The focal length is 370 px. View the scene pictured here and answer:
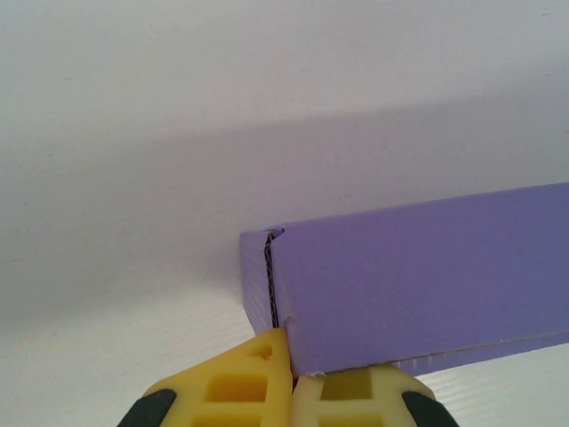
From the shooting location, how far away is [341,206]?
20.0 centimetres

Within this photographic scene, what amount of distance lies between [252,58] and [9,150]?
0.13 metres

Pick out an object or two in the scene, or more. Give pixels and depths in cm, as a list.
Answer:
- paper box (430,282): 8.3 cm

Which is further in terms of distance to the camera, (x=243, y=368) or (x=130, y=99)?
(x=130, y=99)

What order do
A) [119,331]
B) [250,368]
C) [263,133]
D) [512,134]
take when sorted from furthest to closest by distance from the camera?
[512,134]
[263,133]
[119,331]
[250,368]

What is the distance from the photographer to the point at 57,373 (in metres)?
0.17

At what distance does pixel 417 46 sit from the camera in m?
0.22

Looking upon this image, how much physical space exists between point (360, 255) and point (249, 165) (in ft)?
0.40

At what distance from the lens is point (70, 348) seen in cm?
17.4

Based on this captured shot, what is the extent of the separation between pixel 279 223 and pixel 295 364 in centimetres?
12.4

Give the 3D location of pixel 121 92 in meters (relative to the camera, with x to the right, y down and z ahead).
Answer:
(-0.084, -0.063, 0.190)

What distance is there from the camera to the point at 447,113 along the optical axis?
0.709 ft

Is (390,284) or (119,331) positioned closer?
(390,284)

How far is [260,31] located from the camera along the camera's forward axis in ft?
0.67

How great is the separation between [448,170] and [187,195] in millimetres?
147

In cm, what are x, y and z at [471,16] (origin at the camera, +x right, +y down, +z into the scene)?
(11.6, -12.2, 22.6)

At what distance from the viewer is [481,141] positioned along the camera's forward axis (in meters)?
0.22

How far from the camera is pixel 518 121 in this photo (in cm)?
22.3
